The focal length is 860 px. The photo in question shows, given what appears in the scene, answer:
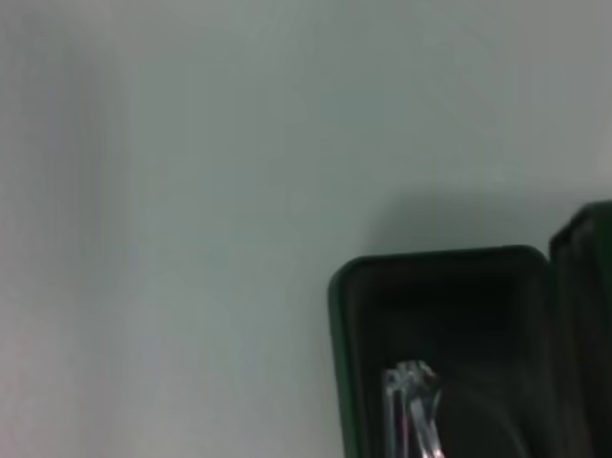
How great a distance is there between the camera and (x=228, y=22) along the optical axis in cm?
26.2

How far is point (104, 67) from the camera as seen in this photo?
0.254 meters

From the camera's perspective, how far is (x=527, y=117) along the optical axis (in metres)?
0.270

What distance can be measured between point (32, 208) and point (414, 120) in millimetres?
116

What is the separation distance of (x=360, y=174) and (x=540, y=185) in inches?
2.24

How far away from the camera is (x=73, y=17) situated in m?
0.255

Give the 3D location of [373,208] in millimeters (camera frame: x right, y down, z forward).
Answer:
(20, -6, 260)

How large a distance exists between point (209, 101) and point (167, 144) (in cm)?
1.8

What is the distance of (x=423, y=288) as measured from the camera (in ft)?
0.794

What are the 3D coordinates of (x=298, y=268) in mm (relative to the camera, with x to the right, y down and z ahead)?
(-2, 12, 254)

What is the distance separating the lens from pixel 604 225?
0.620 feet

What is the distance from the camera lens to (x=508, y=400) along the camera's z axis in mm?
241

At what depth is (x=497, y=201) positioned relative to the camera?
266 mm

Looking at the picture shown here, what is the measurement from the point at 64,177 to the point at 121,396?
6.4cm

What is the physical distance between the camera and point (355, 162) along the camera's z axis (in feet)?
0.857

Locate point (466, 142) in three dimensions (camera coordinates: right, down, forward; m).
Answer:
(0.050, -0.027, 0.267)

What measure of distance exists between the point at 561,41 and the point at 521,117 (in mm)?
29

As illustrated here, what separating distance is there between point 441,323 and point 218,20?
113mm
